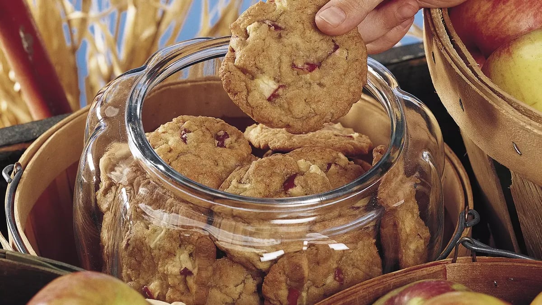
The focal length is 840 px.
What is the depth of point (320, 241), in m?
0.45
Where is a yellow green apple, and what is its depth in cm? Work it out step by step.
Position in the image: (87, 291)
Edge pixels: (39, 291), (144, 297)
Size in pixels = √((144 − 39)² + (297 − 291)²) = 105 px
Physical size ≈ 4.8 cm
Depth = focal length × physical size / size in pixels = 840 × 4.8 / 105 = 38.4 cm
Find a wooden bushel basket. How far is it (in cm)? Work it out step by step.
Position in the image: (65, 154)
Edge pixels: (20, 180), (452, 154)
Size in pixels = √((452 − 20)² + (180 − 154)²) = 433 px
Physical size ≈ 30.4 cm
Depth = focal length × physical size / size in pixels = 840 × 30.4 / 433 = 59.0 cm
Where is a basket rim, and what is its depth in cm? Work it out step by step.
Position in the image: (84, 113)
Edge pixels: (22, 165), (468, 178)
Size in pixels = √((468 − 22)² + (178 − 165)²) = 446 px
Physical size ≈ 30.6 cm
Depth = focal length × physical size / size in pixels = 840 × 30.6 / 446 = 57.6 cm
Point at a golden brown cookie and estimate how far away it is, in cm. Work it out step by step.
Position in the image: (292, 175)
Edge pixels: (221, 185), (361, 167)
Size in pixels = √((361 − 221)² + (185 − 167)²) = 141 px
Physical size ≈ 7.9 cm
Depth = focal length × physical size / size in pixels = 840 × 7.9 / 141 = 47.1 cm
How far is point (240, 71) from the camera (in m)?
0.46
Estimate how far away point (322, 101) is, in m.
0.46
